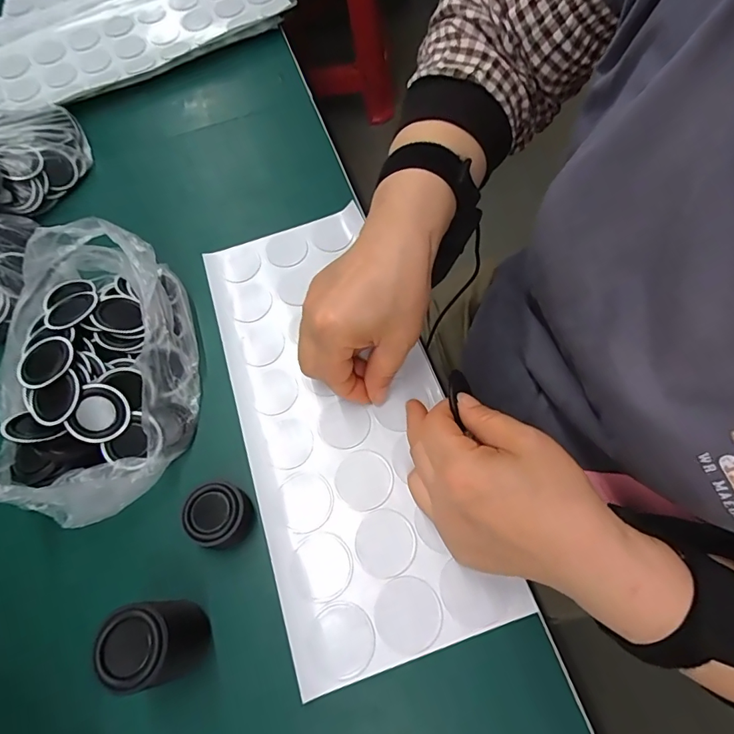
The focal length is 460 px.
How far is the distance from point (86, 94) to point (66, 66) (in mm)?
73

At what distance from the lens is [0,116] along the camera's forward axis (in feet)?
1.382

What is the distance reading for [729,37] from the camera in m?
0.173

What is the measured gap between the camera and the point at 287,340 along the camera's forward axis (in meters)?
0.354

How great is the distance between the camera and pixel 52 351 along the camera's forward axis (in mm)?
315

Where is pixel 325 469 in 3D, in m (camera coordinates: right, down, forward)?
(-0.028, 0.069, 0.308)

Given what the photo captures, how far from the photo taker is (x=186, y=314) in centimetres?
36.2

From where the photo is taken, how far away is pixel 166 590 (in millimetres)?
282

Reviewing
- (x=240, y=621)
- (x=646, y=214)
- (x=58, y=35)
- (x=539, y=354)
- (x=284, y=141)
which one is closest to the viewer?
(x=646, y=214)

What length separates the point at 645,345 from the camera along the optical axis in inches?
9.19

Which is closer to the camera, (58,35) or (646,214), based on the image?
(646,214)

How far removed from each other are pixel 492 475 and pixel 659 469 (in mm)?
89

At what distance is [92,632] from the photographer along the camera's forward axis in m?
0.271

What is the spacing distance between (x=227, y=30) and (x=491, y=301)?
414mm

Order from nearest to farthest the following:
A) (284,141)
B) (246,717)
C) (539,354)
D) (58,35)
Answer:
1. (246,717)
2. (539,354)
3. (284,141)
4. (58,35)

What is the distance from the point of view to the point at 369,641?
0.266 m

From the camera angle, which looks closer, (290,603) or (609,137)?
(609,137)

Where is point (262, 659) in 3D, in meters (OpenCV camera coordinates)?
(-0.060, 0.168, 0.264)

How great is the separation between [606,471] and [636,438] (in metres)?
0.105

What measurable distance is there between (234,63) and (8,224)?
0.294 metres

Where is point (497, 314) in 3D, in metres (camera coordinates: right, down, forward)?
(0.127, -0.051, 0.444)

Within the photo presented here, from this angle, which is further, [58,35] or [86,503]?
[58,35]

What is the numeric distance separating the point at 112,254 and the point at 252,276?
0.102 meters
